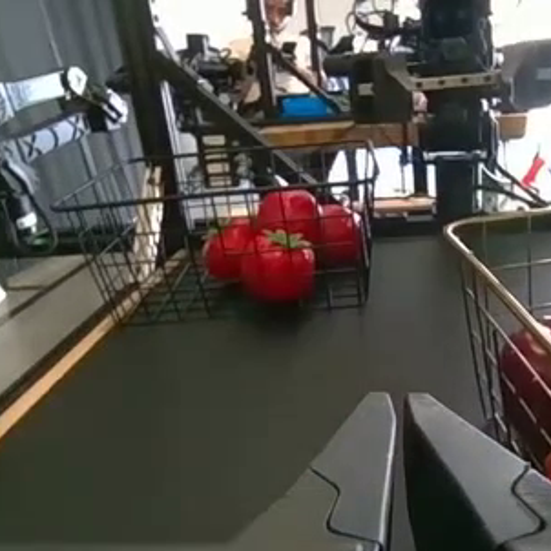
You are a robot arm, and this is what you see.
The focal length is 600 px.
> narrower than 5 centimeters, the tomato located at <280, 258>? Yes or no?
No.
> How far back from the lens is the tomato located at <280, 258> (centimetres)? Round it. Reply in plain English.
Approximately 56 centimeters.
